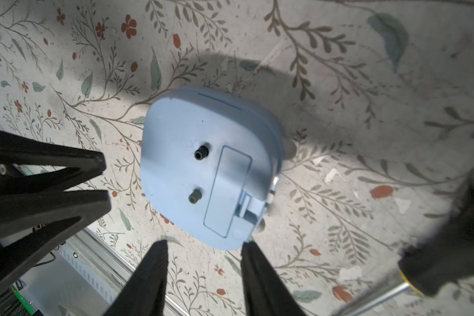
1. Is the rectangular cover at (228, 190) still farther away than 6 centimeters along the line the tool tip is pointing?
no
2. What would it take, sideways and vertically, for the arm to point at the rectangular cover at (228, 190) in cm?
right: 1.2 centimeters, up: 0.6 centimeters
